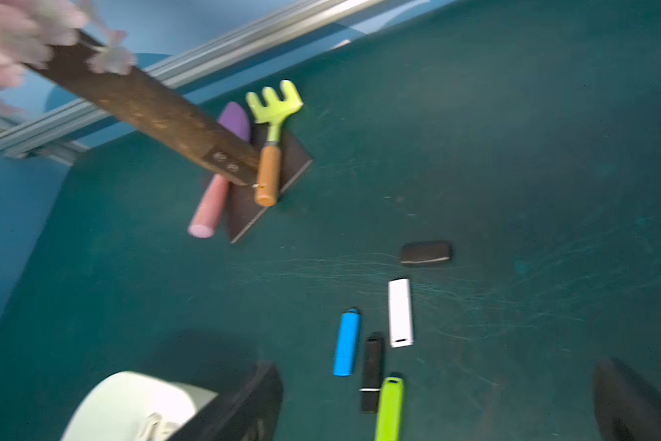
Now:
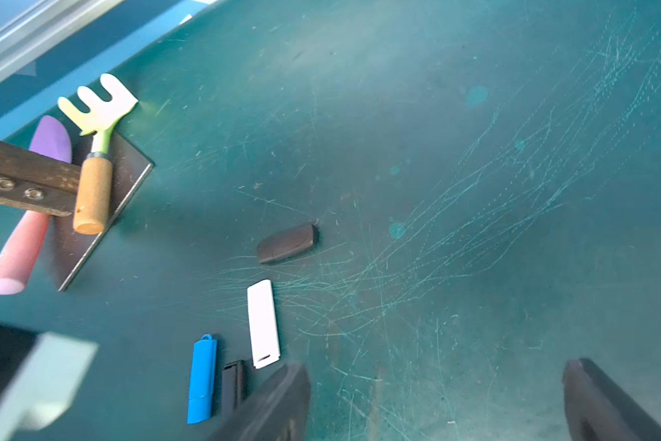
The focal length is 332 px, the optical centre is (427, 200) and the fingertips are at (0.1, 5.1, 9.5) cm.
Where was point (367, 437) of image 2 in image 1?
[481, 426]
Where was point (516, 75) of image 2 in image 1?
[643, 160]
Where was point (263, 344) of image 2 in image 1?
[400, 329]
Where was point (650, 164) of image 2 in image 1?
out of view
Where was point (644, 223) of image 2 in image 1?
out of view
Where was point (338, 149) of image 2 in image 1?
[473, 186]
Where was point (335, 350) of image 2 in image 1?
[459, 350]
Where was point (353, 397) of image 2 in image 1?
[472, 392]
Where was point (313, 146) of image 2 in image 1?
[452, 178]
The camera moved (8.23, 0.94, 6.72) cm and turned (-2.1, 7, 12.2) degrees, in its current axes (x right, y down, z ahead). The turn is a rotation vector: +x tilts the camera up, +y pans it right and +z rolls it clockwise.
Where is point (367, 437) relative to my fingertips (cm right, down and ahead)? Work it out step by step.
Same point in image 1: (481, 426)
Lens distortion: small
With the camera's turn undone = (481, 426) rotated by (2.1, -7, -12.2) degrees = (483, 393)
Disparity in x = 483 − 367 = 116 px
Pixels from centre = 483 − 427 = 56 px
Depth = (focal length × move right − pixels from centre × move ahead) ÷ disparity = (332 × 8.23 − 56 × 6.72) ÷ 116 = (2732.36 − 376.32) ÷ 116 = 2356.04 ÷ 116 = 20.3 cm
Right of the camera ≈ -3.6 cm
Down from the camera ≈ 13.5 cm
Offset = (right, down, depth) − fingertips = (-3.6, 13.5, 20.3) − (0.1, 5.1, 9.5) = (-3.7, 8.4, 10.8) cm
Between the fingers? no
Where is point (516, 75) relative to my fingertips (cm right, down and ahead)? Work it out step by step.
Same point in image 1: (643, 160)
Lens distortion: small
With the camera's turn undone = (643, 160) rotated by (2.1, -7, -12.2) degrees = (577, 113)
Disparity in x = 577 − 516 = 61 px
Pixels from centre = 577 − 427 = 150 px
Depth = (focal length × move right − pixels from centre × move ahead) ÷ disparity = (332 × 8.23 − 150 × 6.72) ÷ 61 = (2732.36 − 1008) ÷ 61 = 1724.36 ÷ 61 = 28.3 cm
Right of the camera ≈ 7.5 cm
Down from the camera ≈ -9.9 cm
Offset = (right, down, depth) − fingertips = (7.5, -9.9, 28.3) − (0.1, 5.1, 9.5) = (7.4, -15.0, 18.8) cm
Between the fingers? no
